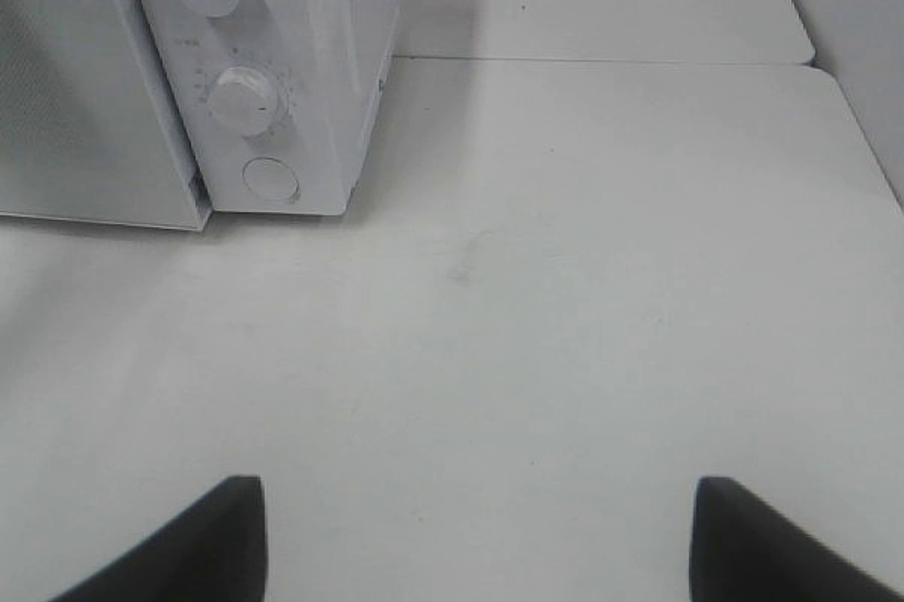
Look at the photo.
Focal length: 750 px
How far off is the microwave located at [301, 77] from the fingertips in each gripper direction?
A: left 9.8 centimeters, up 5.4 centimeters and forward 37.1 centimeters
B: left 9.8 centimeters, down 5.4 centimeters and forward 37.1 centimeters
C: right 9.8 centimeters, down 5.4 centimeters and forward 37.1 centimeters
D: right 9.8 centimeters, up 5.4 centimeters and forward 37.1 centimeters
=> A
